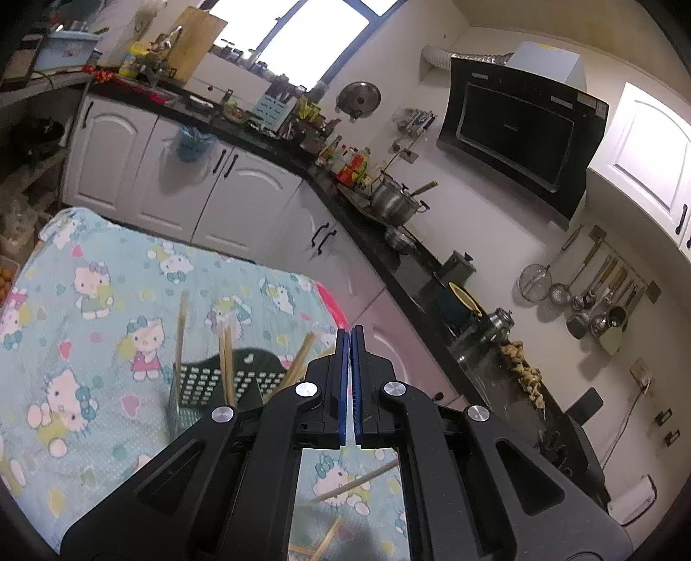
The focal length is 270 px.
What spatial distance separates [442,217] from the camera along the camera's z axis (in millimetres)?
1341

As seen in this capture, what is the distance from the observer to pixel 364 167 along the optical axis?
1639mm

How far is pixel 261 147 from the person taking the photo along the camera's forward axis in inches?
44.43

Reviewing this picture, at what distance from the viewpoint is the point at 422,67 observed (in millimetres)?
1578

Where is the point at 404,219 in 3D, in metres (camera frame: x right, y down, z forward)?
(0.282, -0.266, 1.233)

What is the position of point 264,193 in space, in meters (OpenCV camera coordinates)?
(-0.418, -0.423, 1.290)

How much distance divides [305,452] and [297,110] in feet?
5.888

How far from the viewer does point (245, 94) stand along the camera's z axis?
4.293 ft

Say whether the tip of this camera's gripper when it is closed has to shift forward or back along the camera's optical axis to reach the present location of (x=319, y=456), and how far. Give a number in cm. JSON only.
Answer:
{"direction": "forward", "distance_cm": 23.8}

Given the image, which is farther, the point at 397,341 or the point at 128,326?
the point at 397,341

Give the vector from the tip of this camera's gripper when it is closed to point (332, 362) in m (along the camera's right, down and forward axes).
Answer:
(-0.004, -0.001, -0.032)

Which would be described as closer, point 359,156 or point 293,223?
point 293,223

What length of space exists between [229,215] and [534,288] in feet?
4.910

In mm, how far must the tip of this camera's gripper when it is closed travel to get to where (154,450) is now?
318

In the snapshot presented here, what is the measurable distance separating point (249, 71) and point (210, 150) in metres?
0.757

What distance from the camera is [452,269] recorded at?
1069 mm

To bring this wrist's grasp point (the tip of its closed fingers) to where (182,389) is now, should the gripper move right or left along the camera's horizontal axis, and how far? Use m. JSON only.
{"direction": "left", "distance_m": 0.204}

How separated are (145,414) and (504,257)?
1308 millimetres

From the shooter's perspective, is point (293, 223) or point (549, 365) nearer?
point (549, 365)

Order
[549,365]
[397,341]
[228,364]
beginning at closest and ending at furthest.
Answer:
[228,364], [397,341], [549,365]

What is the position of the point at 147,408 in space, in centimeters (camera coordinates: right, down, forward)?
(-26.9, 18.1, 25.4)

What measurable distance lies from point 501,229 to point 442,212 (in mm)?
361

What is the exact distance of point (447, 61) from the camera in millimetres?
1323

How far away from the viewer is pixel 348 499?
12.64 inches

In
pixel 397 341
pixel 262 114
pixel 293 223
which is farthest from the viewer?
pixel 262 114

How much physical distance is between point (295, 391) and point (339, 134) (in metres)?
1.963

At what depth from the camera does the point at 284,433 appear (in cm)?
6.3
